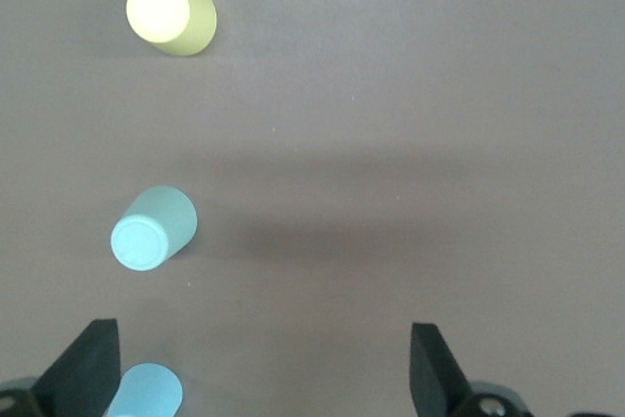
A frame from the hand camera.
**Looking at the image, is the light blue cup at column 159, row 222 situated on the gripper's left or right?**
left

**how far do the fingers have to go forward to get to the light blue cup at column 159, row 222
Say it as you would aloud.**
three hundred eight millimetres

